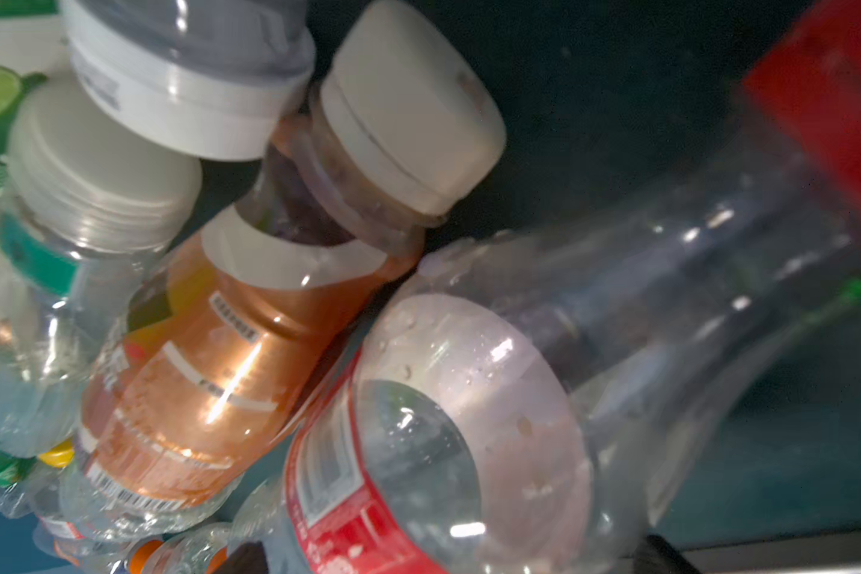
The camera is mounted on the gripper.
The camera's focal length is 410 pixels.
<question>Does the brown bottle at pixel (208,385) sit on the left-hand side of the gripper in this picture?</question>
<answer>Yes.</answer>
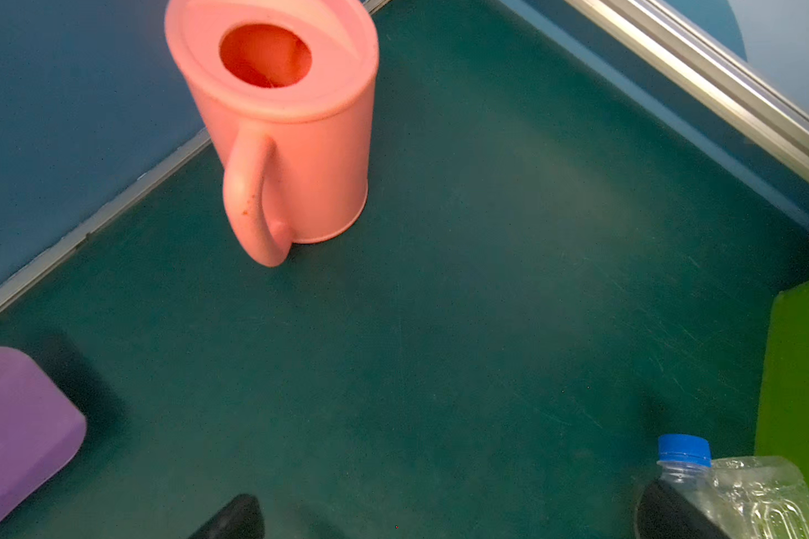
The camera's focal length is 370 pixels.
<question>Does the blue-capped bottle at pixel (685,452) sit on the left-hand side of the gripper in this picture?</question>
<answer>No.</answer>
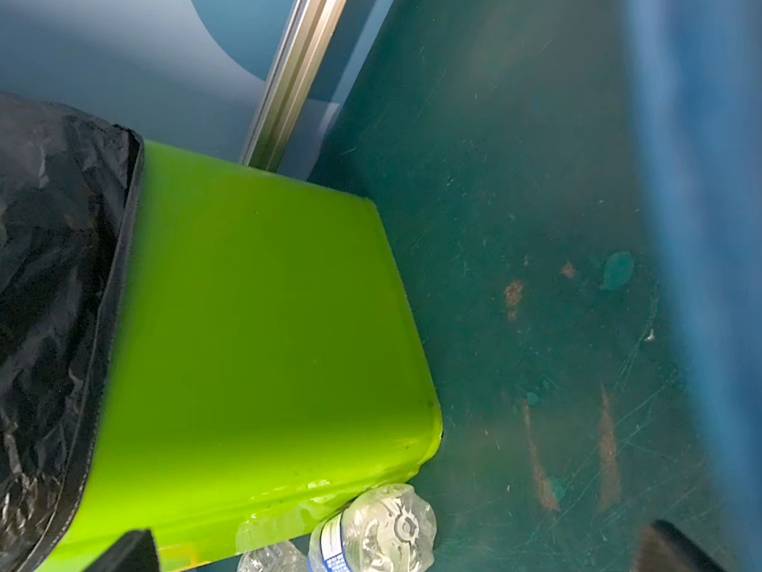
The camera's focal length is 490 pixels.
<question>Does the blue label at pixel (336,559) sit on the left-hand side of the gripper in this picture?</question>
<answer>Yes.</answer>
